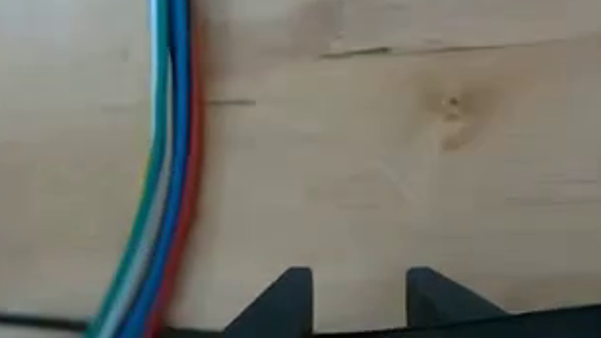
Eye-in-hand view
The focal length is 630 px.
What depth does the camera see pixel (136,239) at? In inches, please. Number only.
5.7
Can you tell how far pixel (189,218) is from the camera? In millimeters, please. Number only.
143
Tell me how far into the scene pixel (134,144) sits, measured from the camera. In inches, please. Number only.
6.2
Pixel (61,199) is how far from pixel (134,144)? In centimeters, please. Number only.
3.2
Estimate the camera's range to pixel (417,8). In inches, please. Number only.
4.5
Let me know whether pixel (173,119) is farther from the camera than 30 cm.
no
